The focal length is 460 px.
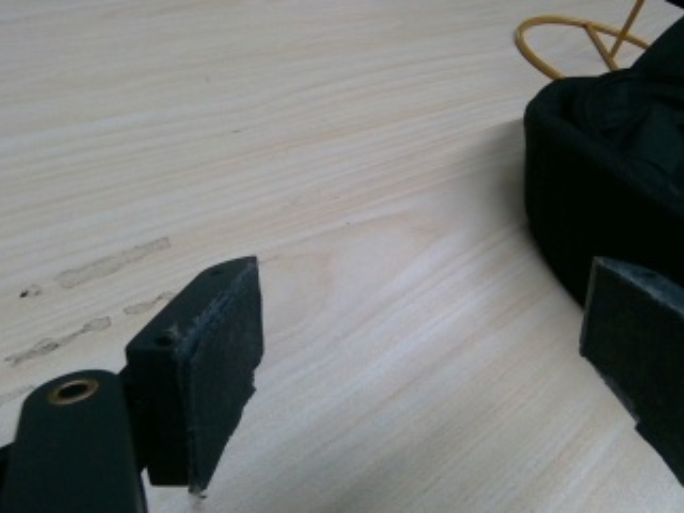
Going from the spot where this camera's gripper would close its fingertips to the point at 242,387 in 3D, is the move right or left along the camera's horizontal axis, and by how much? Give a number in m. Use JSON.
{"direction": "left", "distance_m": 0.039}

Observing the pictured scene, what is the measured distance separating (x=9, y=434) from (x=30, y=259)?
0.066 m

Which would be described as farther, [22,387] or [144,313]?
[144,313]

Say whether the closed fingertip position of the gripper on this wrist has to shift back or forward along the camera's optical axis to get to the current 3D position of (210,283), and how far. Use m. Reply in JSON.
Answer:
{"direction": "back", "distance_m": 0.024}

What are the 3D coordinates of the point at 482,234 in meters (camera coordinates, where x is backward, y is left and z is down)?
(-0.213, -0.066, -0.011)

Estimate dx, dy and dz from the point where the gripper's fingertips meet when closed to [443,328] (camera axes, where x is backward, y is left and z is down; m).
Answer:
(-0.063, -0.019, 0.021)

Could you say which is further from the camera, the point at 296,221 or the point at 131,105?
the point at 131,105

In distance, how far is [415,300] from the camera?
7.16 inches

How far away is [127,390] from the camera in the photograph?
0.068 meters

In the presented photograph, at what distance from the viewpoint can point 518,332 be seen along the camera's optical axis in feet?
0.582

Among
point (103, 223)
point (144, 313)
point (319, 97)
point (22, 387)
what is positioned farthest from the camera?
point (319, 97)

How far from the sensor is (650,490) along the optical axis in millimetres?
141

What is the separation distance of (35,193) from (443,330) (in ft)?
0.565

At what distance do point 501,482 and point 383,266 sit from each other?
0.090 metres

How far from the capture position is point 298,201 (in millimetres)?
211

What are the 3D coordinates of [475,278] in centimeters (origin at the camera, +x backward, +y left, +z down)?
(-19.3, -5.7, 1.0)

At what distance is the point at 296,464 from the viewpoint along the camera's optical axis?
0.448 feet

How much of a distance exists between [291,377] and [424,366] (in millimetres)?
46

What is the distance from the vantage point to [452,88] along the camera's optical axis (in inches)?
11.94

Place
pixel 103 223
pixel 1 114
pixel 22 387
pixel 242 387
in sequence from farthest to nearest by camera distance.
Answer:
pixel 1 114, pixel 103 223, pixel 22 387, pixel 242 387

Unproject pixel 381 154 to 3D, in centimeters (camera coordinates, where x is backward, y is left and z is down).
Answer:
(-24.3, -2.1, -5.4)

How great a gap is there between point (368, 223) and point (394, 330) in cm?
5.6

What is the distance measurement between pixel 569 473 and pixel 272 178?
0.169 metres

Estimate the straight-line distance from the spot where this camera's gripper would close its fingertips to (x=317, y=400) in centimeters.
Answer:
6.3

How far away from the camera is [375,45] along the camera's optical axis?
0.329 metres

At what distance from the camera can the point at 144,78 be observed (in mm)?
262

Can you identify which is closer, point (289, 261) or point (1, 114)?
point (289, 261)
